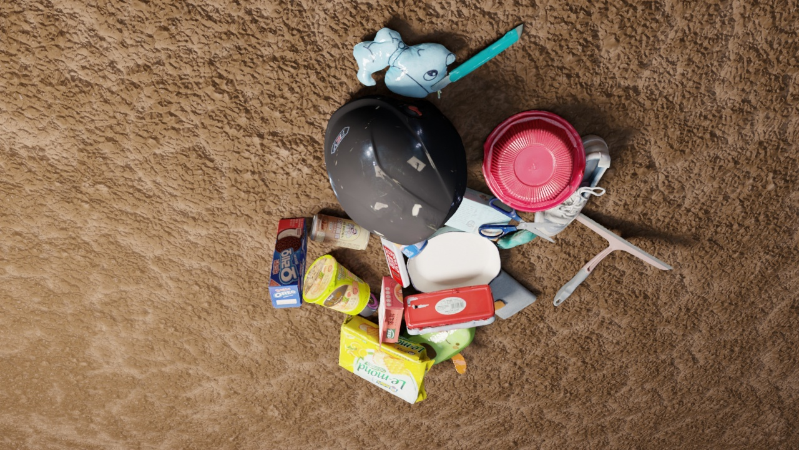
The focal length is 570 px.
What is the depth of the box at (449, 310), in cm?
129.3
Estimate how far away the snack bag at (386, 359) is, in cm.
136.9
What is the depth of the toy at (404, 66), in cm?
97.8
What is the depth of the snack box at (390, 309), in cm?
129.7
